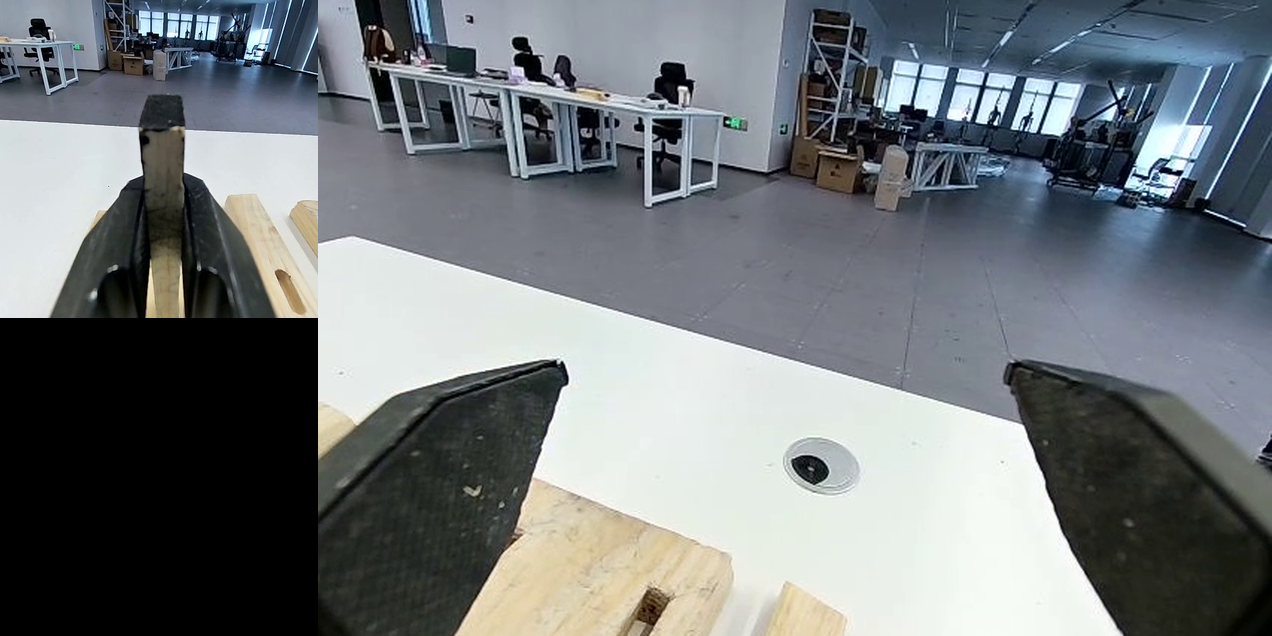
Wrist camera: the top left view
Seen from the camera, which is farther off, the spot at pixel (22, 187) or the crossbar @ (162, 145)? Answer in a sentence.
Comparing the crossbar @ (162, 145) and the spot at pixel (22, 187), the more distant object is the spot at pixel (22, 187).
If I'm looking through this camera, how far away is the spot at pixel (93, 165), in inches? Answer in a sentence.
The spot at pixel (93, 165) lies at roughly 11.8 in from the camera.
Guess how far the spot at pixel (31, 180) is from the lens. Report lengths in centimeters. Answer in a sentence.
The estimated depth of the spot at pixel (31, 180) from the camera is 26.8 cm.
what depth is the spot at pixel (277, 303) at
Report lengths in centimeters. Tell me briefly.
The spot at pixel (277, 303) sits 12.5 cm from the camera.
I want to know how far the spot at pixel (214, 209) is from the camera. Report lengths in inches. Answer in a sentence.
From where the picture was taken, the spot at pixel (214, 209) is about 2.6 in away.
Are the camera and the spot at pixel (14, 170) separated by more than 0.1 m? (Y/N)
Y
